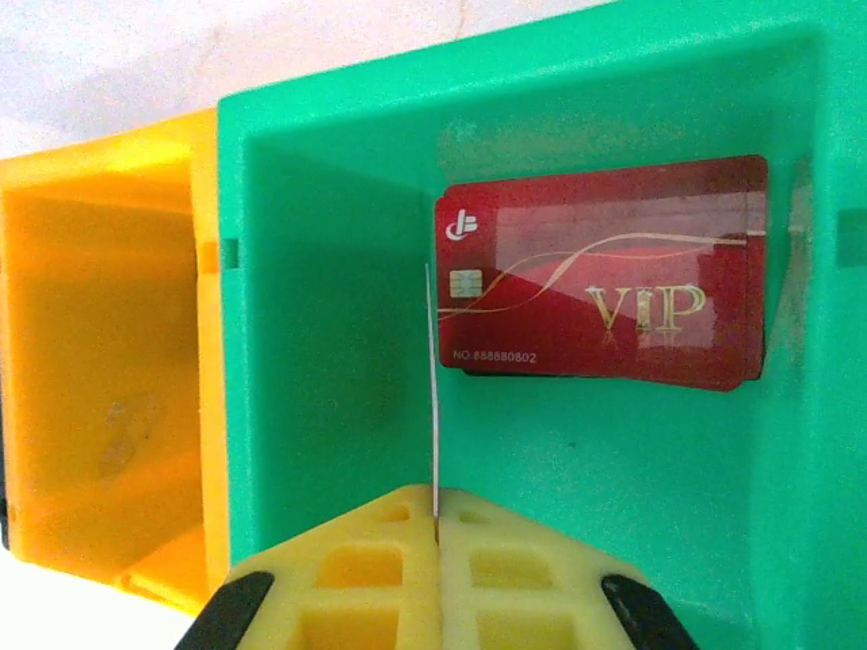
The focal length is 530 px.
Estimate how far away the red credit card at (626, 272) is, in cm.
14.1
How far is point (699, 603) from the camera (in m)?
0.144
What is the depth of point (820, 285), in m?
0.064
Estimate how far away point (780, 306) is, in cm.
12.8
